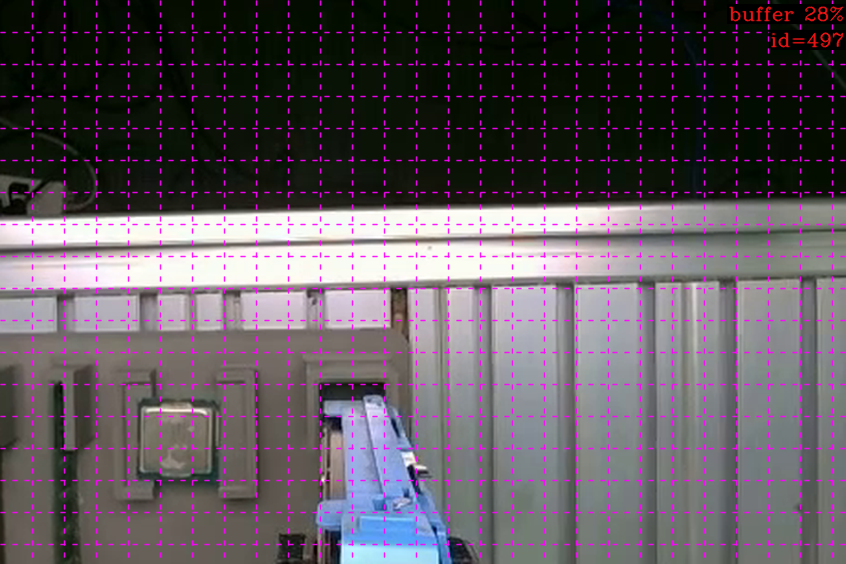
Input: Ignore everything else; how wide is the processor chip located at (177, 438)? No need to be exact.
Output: 3 centimeters
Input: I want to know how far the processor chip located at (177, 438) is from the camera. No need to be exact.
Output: 33 centimeters
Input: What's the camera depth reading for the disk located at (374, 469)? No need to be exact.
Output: 18 centimeters
